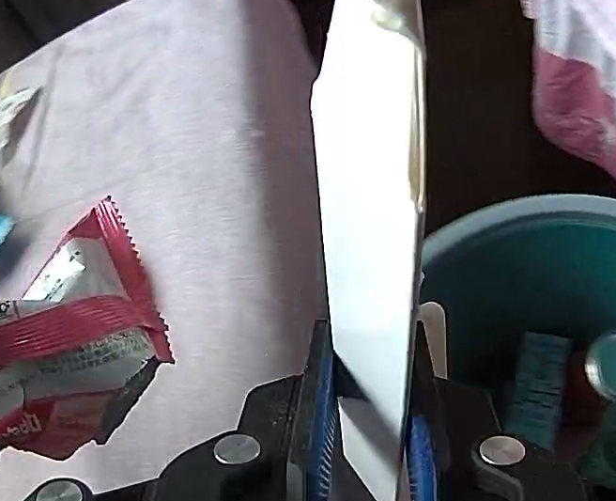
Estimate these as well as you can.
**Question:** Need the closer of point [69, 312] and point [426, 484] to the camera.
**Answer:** Point [426, 484]

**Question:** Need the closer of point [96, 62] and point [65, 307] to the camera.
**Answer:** Point [65, 307]

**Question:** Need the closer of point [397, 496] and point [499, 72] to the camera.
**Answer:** Point [397, 496]

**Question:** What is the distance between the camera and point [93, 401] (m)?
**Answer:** 0.181 m

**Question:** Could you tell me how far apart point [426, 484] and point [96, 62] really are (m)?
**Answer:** 0.457 m

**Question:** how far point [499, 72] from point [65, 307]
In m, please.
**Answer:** 0.967 m

